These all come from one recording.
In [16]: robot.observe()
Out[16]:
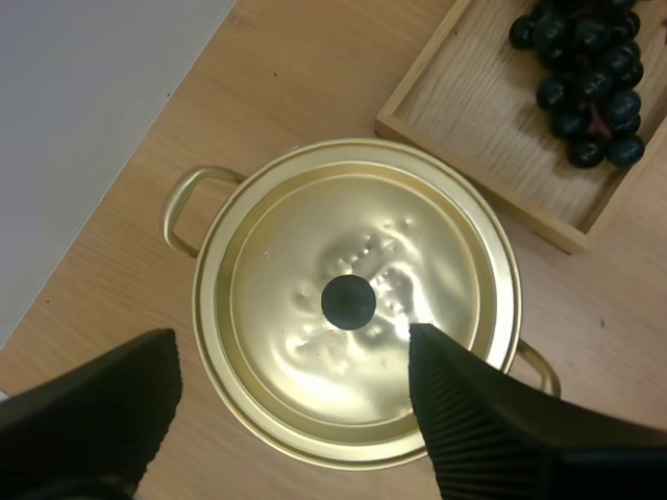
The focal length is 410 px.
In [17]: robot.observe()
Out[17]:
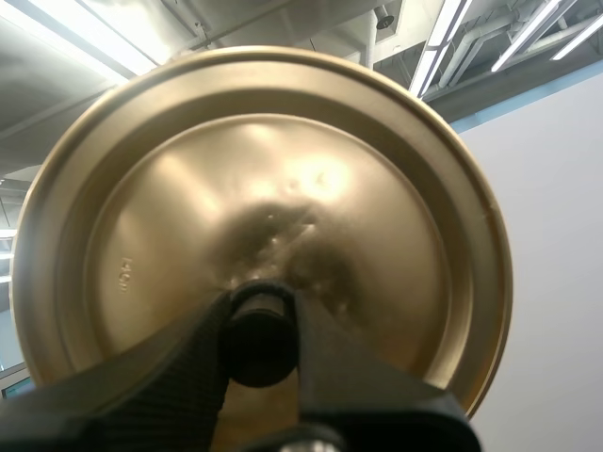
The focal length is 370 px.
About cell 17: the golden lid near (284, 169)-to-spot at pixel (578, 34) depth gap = 132 in.
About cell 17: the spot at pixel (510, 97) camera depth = 161 in.
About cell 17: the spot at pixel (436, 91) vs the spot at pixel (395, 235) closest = The spot at pixel (395, 235).
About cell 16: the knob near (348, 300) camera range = 7 in.
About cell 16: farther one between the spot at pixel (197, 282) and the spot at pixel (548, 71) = The spot at pixel (548, 71).
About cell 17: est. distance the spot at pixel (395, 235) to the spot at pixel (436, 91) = 182 in.
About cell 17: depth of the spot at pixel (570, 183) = 16 in.
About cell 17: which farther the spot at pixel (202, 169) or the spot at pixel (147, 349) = The spot at pixel (202, 169).
